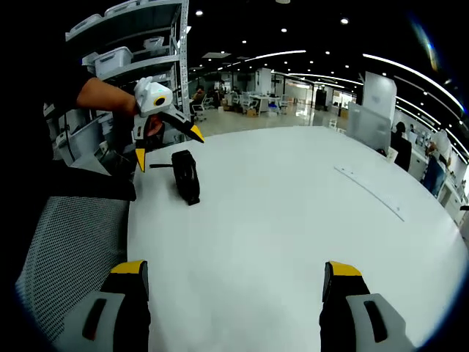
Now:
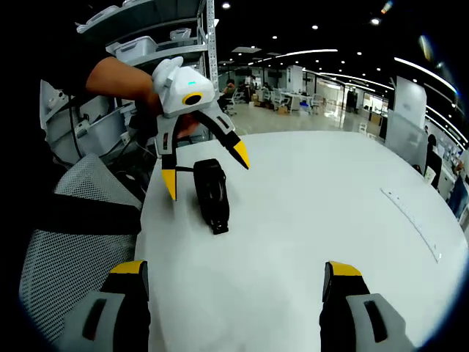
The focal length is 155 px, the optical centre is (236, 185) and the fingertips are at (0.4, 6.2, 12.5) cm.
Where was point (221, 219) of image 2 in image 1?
[194, 195]
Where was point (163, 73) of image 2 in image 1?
[142, 87]
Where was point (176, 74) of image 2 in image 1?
[149, 86]
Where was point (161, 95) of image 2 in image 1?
[139, 101]
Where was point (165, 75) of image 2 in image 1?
[143, 88]
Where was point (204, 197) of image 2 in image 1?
[180, 177]
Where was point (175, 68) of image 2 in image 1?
[148, 83]
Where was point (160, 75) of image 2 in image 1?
[140, 88]
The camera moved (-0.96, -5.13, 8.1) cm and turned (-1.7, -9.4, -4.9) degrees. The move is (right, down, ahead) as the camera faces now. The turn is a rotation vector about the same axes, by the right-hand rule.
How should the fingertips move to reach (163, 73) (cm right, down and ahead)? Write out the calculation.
Match in image 1: (142, 87)
Lens distortion: too large to triangulate
Estimated depth ≈ 14.9 cm
Right of the camera ≈ -9.7 cm
Down from the camera ≈ -14.9 cm
Offset = (right, down, depth) − fingertips = (-9.7, -14.9, 14.9) − (0.4, 6.2, 12.5) = (-10.1, -21.1, 2.4) cm
If I closed now, would that point be between the fingertips? no
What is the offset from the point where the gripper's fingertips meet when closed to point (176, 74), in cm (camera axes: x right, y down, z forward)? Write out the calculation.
Match in image 1: (149, 86)
Lens distortion: too large to triangulate
Estimated depth ≈ 15.5 cm
Right of the camera ≈ -8.0 cm
Down from the camera ≈ -14.8 cm
Offset = (right, down, depth) − fingertips = (-8.0, -14.8, 15.5) − (0.4, 6.2, 12.5) = (-8.4, -21.0, 3.0) cm
If I closed now, would that point be between the fingertips? no
